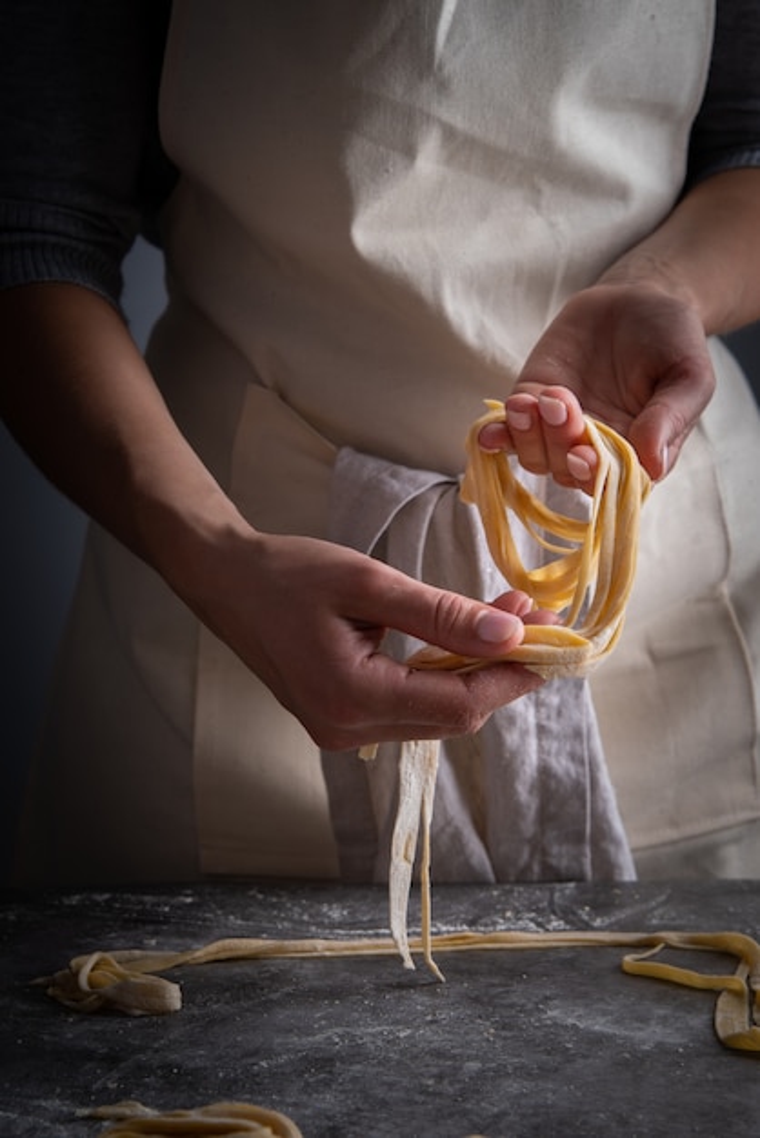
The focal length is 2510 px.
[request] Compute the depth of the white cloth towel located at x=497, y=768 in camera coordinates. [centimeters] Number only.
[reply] 139
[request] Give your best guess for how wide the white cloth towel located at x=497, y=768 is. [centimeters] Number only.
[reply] 15
